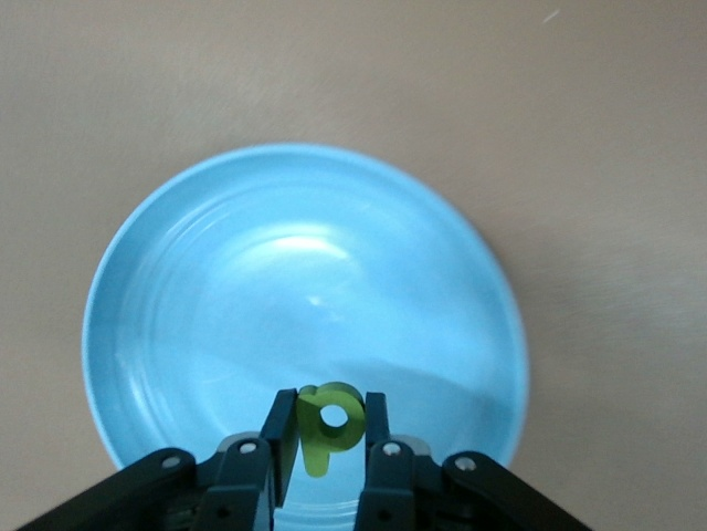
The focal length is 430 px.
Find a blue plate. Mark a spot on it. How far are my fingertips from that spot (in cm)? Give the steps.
Where the fingertips would meet: pixel (330, 432), depth ~ 16.4 cm
Blue plate: pixel (283, 266), depth ~ 20.2 cm
Ahead = object depth - fingertip depth = 20.2 - 16.4 = 3.8 cm
Right of the fingertips ~ -2.4 cm
Down from the fingertips ~ -6.4 cm
Distance = sqrt(ahead**2 + right**2 + down**2) = sqrt(3.8**2 + (-2.4)**2 + (-6.4)**2) = 7.8 cm
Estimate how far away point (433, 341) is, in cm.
19.6
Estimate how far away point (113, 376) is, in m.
0.21
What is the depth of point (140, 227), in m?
0.19
